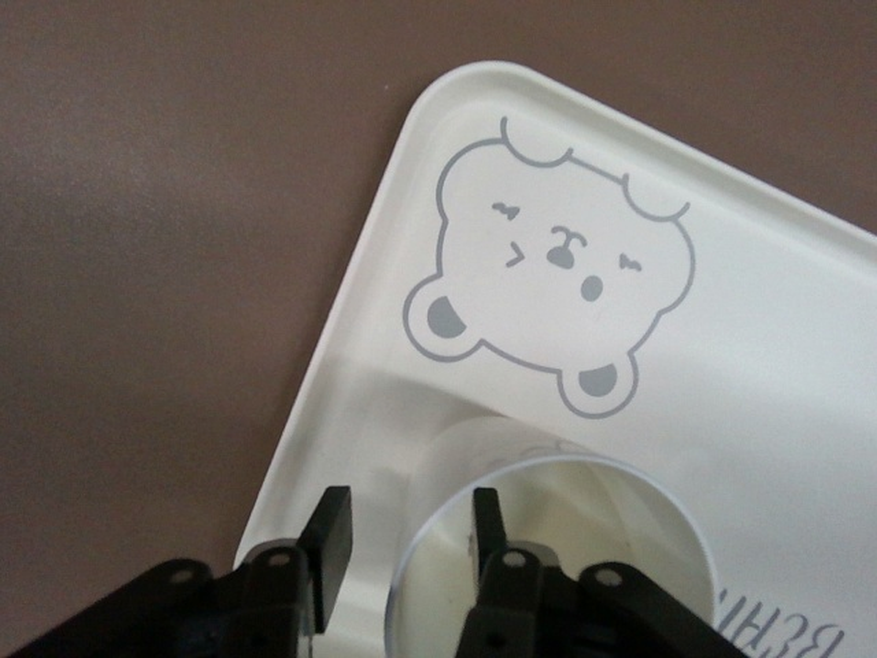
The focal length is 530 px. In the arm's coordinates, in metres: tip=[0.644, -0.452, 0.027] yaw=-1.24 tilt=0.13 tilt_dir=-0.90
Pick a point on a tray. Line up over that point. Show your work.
Tray: pixel (565, 273)
Where the gripper would land: (409, 535)
Offset right in the image ≈ 0.061 m
Offset up in the image ≈ 0.083 m
Image right, in the arm's axes = (cos(yaw), sin(yaw)) = (cos(-1.24), sin(-1.24)) = (0.325, -0.946)
Image up, in the arm's axes = (-sin(yaw), cos(yaw)) = (0.946, 0.325)
Move = offset right * image right + offset up * image up = 0.061 * (0.325, -0.946) + 0.083 * (0.946, 0.325) = (0.098, -0.031) m
Target = tip + move = (0.644, -0.452) + (0.098, -0.031) = (0.742, -0.483) m
Distance to move = sqrt(0.098^2 + (-0.031)^2) = 0.103 m
Lined up before the move (within 0.02 m)? 0.103 >= 0.02, so no
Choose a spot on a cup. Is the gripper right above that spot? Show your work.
Cup: pixel (583, 503)
Where the gripper would land: (409, 535)
Offset right in the image ≈ 0.062 m
Offset up in the image ≈ 0.000 m
Image right, in the arm's axes = (cos(yaw), sin(yaw)) = (cos(-1.24), sin(-1.24)) = (0.325, -0.946)
Image up, in the arm's axes = (-sin(yaw), cos(yaw)) = (0.946, 0.325)
Move = offset right * image right + offset up * image up = 0.062 * (0.325, -0.946) + 0.000 * (0.946, 0.325) = (0.020, -0.059) m
Target = tip + move = (0.644, -0.452) + (0.020, -0.059) = (0.664, -0.511) m
Distance to move = sqrt(0.020^2 + (-0.059)^2) = 0.062 m
Lined up (within 0.02 m)? 0.062 >= 0.02, so no
